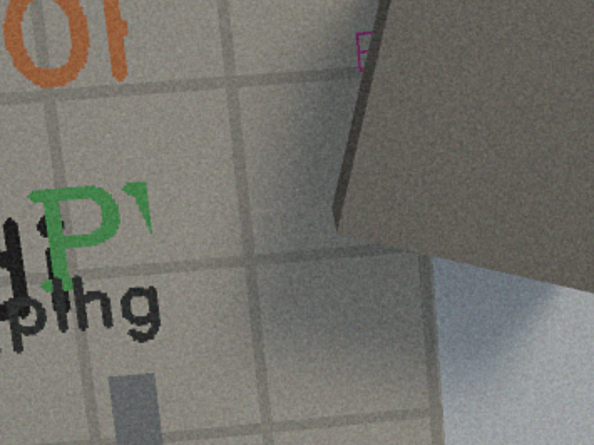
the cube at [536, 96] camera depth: 13.2 centimeters
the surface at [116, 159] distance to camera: 18.1 centimeters
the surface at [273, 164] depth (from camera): 18.0 centimeters
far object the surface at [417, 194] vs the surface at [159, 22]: the surface at [159, 22]
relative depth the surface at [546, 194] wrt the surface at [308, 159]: -4.7 centimeters
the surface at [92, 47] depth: 17.9 centimeters
